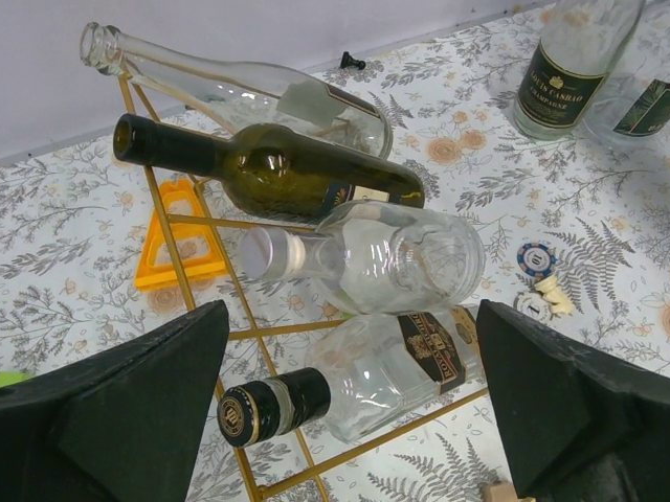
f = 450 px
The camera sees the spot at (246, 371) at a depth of 0.446 meters.
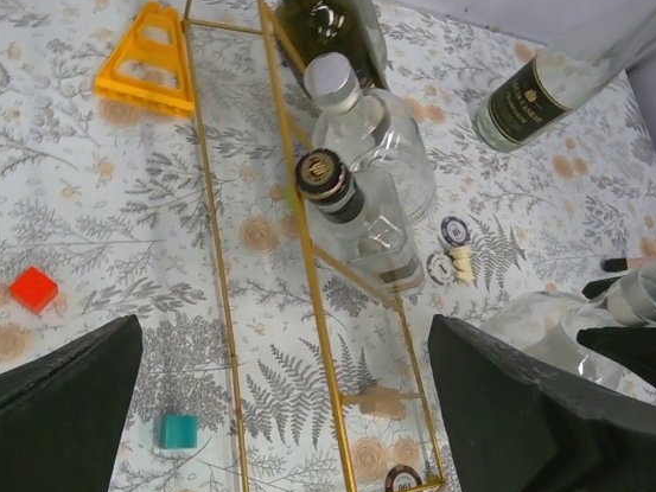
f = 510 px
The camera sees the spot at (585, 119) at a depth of 0.843 meters.
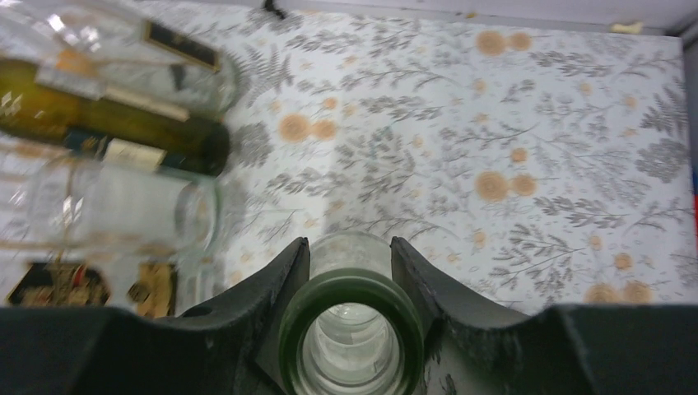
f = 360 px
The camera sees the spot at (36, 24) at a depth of 0.323 meters.
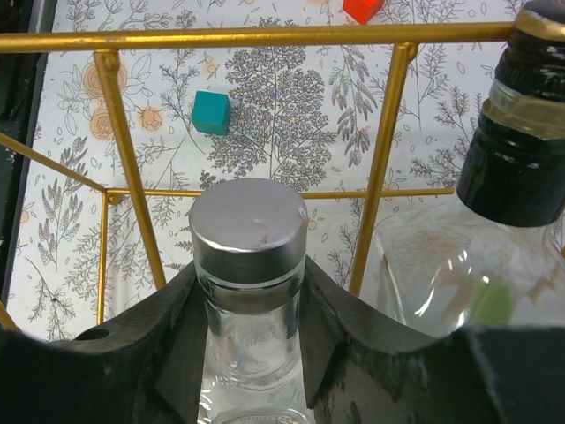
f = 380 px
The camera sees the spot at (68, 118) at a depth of 0.315 meters.
